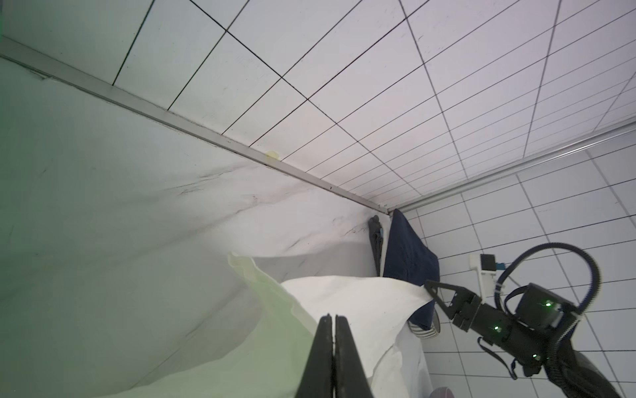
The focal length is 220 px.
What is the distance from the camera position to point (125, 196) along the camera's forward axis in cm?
22.9

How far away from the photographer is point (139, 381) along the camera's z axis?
0.197 metres

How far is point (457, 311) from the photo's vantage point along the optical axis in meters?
0.416

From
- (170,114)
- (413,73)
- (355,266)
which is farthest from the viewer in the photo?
(355,266)

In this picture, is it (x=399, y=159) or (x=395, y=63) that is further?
(x=399, y=159)

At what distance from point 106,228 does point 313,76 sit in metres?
0.284

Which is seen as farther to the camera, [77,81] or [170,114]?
[170,114]

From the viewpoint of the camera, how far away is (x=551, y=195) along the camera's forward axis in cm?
64.5

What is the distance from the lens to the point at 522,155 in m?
0.654

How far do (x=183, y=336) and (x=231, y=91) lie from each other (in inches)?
11.16

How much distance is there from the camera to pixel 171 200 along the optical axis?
261mm

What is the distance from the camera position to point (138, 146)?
0.828 feet

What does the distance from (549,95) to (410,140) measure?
0.263 meters

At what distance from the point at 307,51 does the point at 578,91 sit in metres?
0.537

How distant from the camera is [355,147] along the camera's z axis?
1.577ft

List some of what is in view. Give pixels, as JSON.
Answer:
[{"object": "cream cloth", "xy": [351, 310]}]

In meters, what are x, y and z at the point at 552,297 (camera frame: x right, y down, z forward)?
(0.355, 0.145, 0.356)

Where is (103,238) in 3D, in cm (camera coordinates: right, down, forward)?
(-20.9, 3.3, 20.6)
